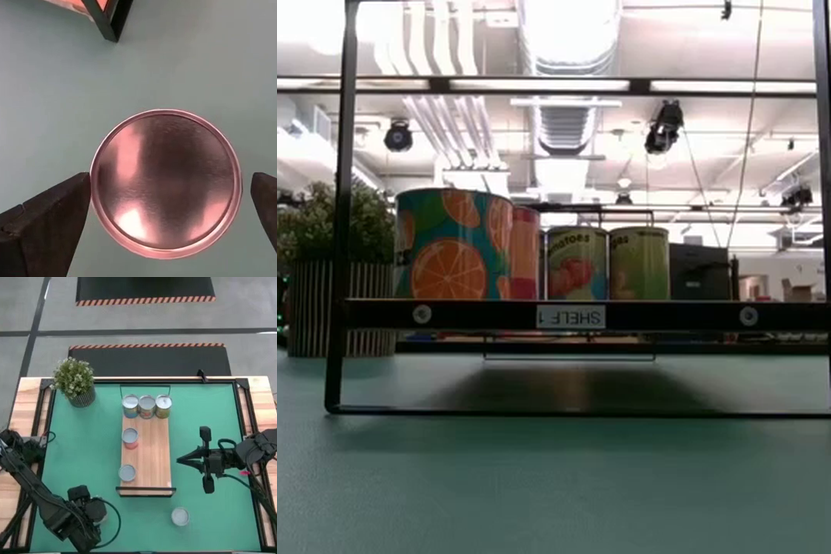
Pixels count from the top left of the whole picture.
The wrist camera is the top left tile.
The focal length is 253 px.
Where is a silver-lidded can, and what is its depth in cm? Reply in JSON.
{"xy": [166, 179], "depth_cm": 10.3}
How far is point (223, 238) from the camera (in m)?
0.207
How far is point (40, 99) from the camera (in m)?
0.207
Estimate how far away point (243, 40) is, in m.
0.201
